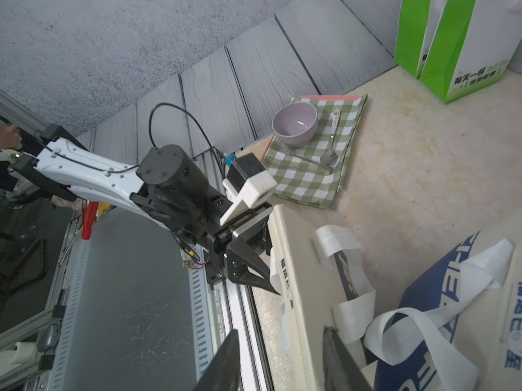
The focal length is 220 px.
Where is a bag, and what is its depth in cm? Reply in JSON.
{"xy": [481, 27], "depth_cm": 37.2}
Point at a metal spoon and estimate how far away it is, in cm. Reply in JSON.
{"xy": [327, 158], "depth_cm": 50.3}
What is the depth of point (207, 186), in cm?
29.3
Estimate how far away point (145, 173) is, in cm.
26.8
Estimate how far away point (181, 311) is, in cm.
46.6
